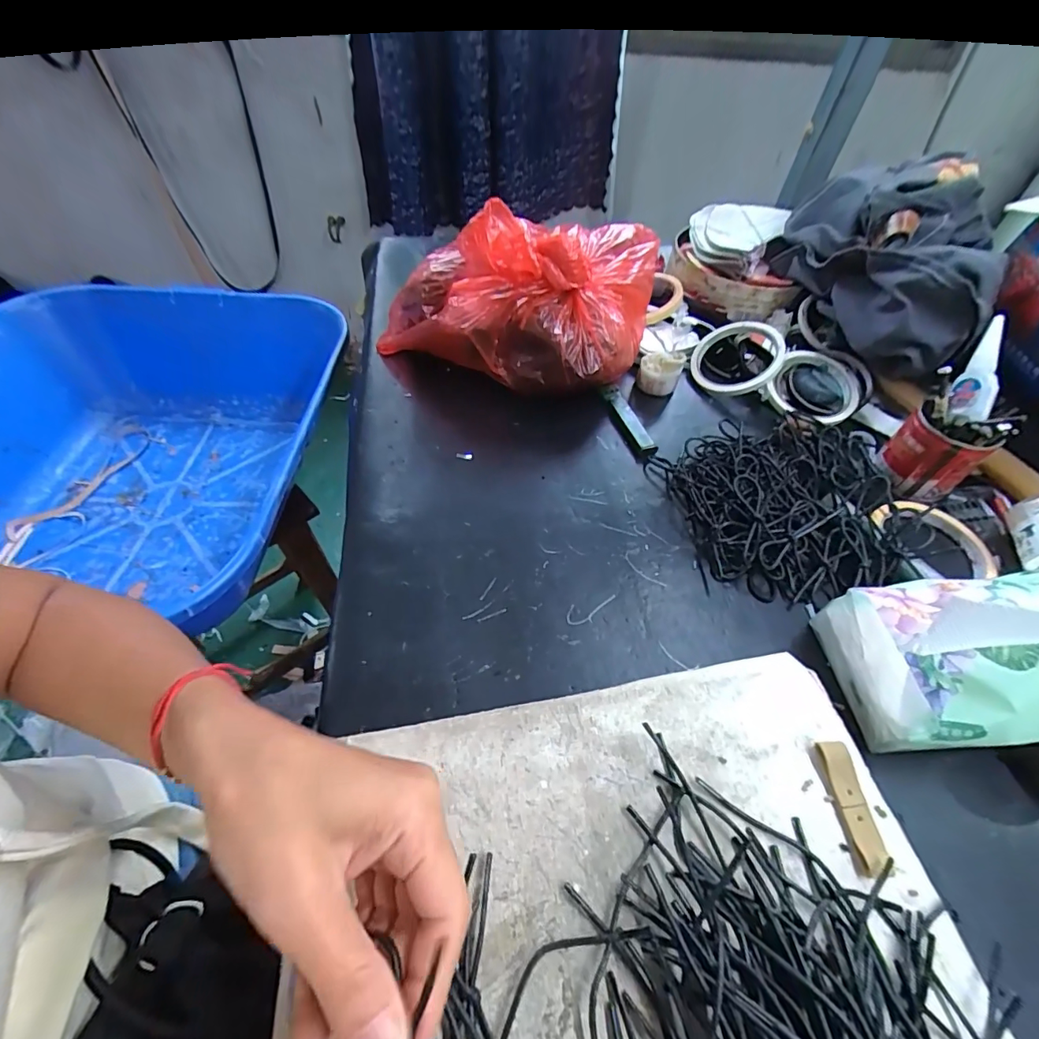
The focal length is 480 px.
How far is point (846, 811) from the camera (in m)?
0.249
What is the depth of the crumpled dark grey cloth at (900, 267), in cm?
49.6
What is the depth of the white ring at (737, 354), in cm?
51.5
